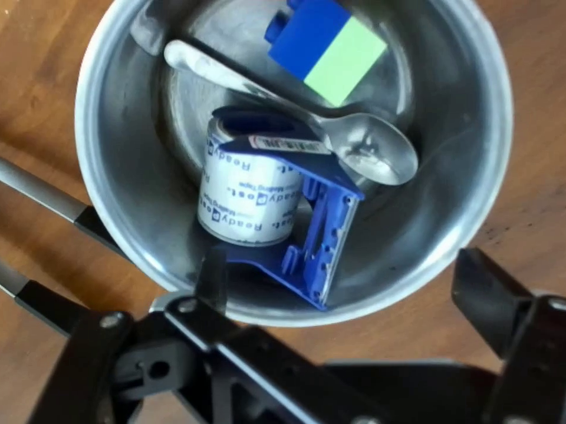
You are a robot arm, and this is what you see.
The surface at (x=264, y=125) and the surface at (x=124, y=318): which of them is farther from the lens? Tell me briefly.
Farther: the surface at (x=264, y=125)
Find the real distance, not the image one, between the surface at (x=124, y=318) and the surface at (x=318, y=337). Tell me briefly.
approx 0.230 meters
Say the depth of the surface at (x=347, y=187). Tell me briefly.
The depth is 0.164 meters.
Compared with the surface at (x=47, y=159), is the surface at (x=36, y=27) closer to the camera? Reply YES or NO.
YES
